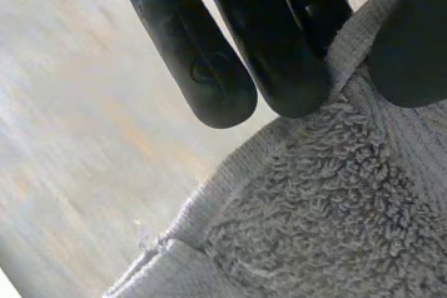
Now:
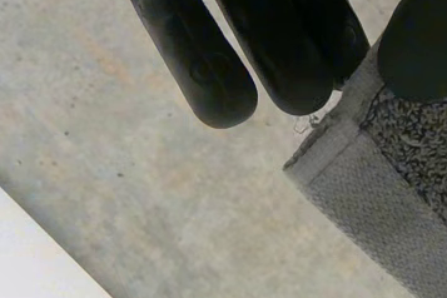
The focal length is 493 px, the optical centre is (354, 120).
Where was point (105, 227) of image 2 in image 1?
out of view
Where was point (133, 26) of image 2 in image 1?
[157, 95]
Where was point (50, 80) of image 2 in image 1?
[66, 149]
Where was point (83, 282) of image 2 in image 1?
out of view
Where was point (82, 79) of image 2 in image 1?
[98, 149]
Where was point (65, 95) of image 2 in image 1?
[79, 166]
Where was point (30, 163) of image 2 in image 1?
[33, 239]
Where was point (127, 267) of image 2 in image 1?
out of view
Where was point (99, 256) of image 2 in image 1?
out of view
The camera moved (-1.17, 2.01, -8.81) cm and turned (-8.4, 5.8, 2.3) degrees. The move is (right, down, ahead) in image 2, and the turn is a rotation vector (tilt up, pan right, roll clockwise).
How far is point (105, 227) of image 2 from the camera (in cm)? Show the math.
Match in image 1: out of view, so can't triangulate
Estimated depth ≈ 67.9 cm
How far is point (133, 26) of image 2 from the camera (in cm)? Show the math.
Match in image 1: (157, 95)
Lens distortion: small
Without the rotation = (157, 95) rotated by (8.4, -5.8, -2.3) degrees = (90, 28)
Parallax in x = 90 − 133 = -43 px
Pixels from centre = 90 − 354 = -264 px
Depth = (focal length × move right − pixels from centre × move ahead) / parallax = (493 × (-1.17) − (-264) × (-8.81)) / (-43) = (-576.81 − 2325.84) / (-43) = -2902.65 / (-43) = 67.5 cm
